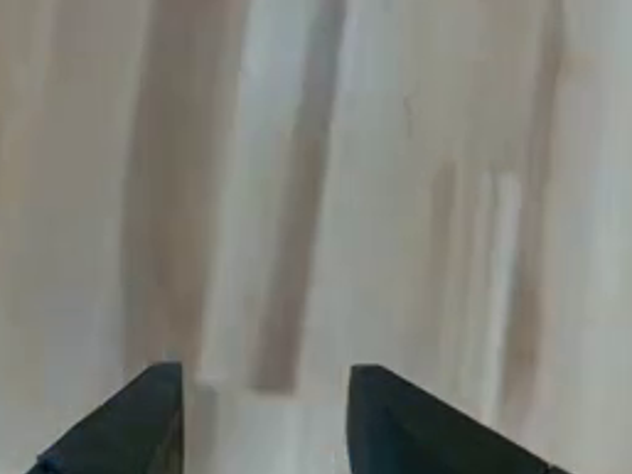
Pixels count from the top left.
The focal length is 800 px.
The distance from the camera to pixel (446, 214) is 36.9 cm.
The camera sees pixel (485, 237) at a depth of 37.1 cm.
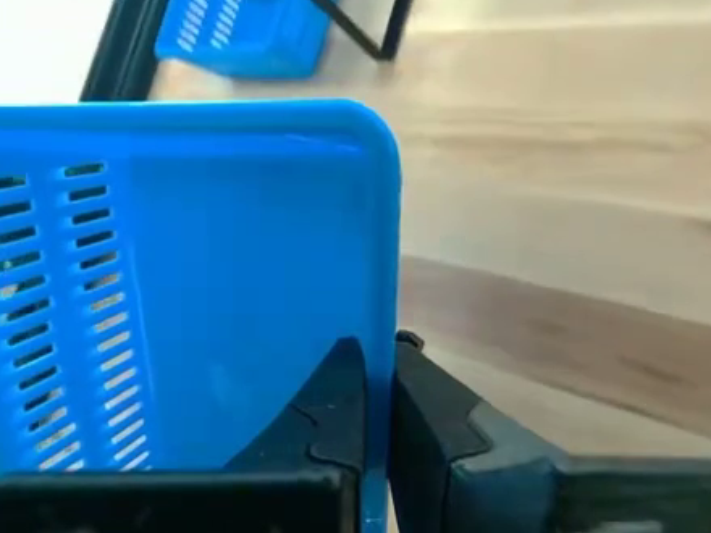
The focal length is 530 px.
The distance from the camera to pixel (377, 196) is 8.6 cm.
The camera sees pixel (236, 39) at a depth of 40.7 cm.
